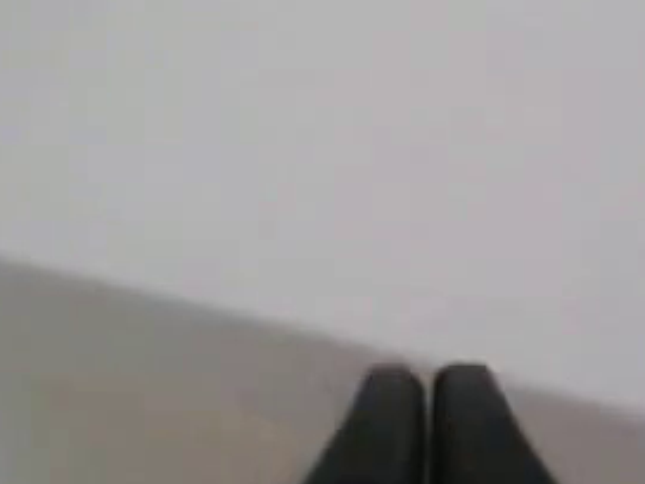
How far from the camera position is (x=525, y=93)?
0.238m

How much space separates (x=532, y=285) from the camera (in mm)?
166

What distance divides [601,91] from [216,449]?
0.104 m

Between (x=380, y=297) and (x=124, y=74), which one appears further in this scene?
(x=124, y=74)

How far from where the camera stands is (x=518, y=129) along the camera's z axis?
21.9cm

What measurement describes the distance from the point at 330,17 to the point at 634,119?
10.5 centimetres

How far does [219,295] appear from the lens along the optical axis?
0.176 m

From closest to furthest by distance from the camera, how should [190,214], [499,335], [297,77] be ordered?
[499,335], [190,214], [297,77]

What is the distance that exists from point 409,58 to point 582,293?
0.115 meters

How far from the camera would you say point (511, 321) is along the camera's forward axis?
159 mm

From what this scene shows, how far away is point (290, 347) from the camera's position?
0.172m

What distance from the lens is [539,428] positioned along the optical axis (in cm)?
15.3

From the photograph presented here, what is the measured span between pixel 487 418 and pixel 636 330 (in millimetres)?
57

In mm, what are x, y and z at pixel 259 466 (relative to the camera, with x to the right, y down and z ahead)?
(-10, 38, 207)

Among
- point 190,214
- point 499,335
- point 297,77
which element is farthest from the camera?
point 297,77

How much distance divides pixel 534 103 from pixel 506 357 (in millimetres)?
93

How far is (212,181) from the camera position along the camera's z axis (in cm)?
20.8

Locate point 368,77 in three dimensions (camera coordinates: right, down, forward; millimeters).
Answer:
(10, -36, 254)

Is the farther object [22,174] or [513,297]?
[22,174]

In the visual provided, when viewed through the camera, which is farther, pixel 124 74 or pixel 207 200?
pixel 124 74

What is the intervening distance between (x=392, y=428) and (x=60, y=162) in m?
0.134

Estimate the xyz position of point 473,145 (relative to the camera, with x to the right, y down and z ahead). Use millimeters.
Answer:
(28, -18, 214)

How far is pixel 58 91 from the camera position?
10.07 inches
